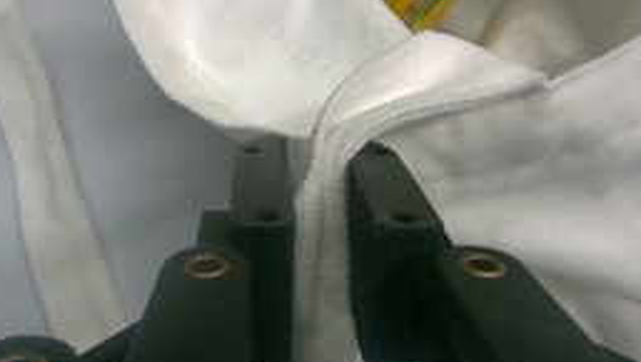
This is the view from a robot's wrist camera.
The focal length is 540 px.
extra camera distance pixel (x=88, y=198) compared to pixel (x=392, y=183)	10.3 cm.
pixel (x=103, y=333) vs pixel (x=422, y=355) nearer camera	Pixel (x=422, y=355).
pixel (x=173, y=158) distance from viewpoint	21.9 cm.
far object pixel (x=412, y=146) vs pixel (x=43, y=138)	Pixel (x=43, y=138).
